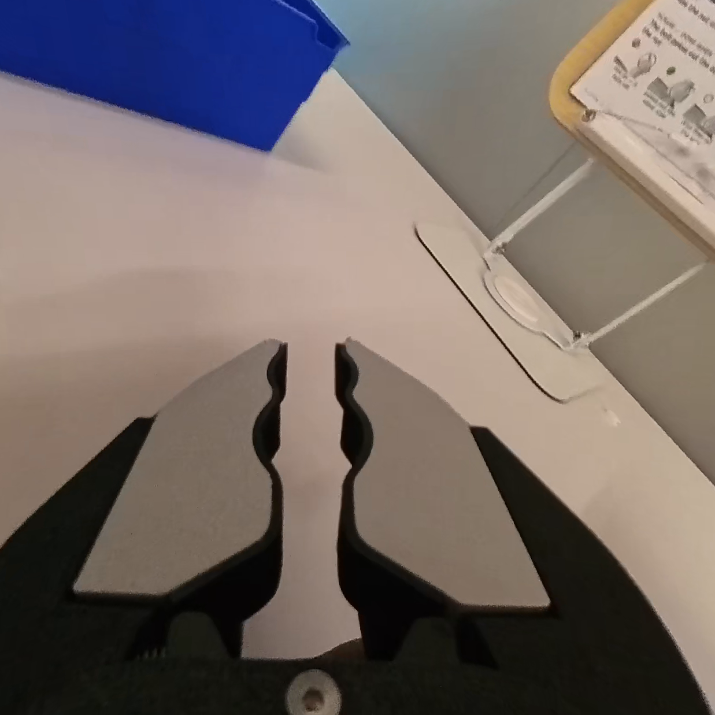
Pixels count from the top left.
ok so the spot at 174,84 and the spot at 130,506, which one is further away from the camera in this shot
The spot at 174,84 is farther.
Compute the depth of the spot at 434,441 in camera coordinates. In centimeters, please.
About 8.9 cm.
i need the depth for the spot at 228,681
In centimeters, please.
It's about 4.7 cm away.
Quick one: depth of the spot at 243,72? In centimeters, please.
Looks like 32.3 cm.
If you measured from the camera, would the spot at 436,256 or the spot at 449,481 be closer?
It looks like the spot at 449,481 is nearer.
